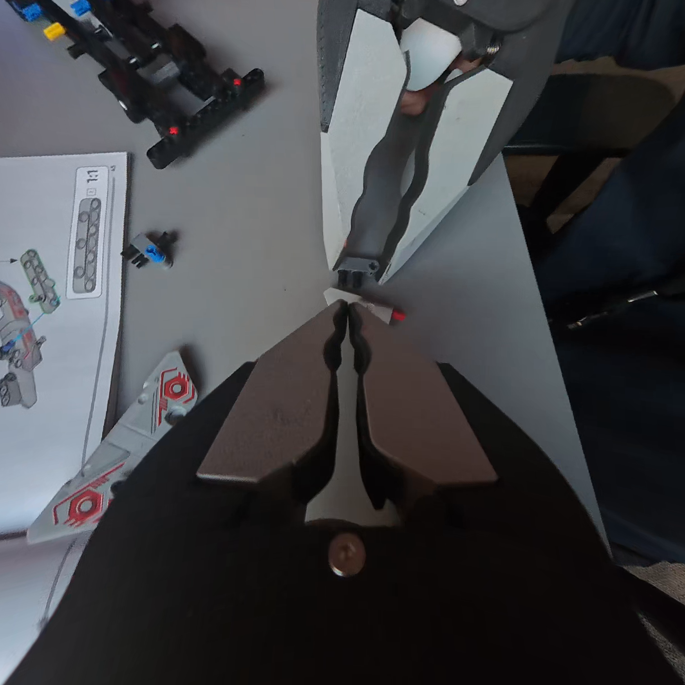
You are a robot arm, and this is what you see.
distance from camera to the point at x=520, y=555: 0.052 meters
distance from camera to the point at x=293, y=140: 0.197 meters
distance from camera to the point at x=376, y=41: 0.116 meters
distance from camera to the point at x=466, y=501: 0.061 meters
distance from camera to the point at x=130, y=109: 0.179 meters
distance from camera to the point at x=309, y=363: 0.096 meters
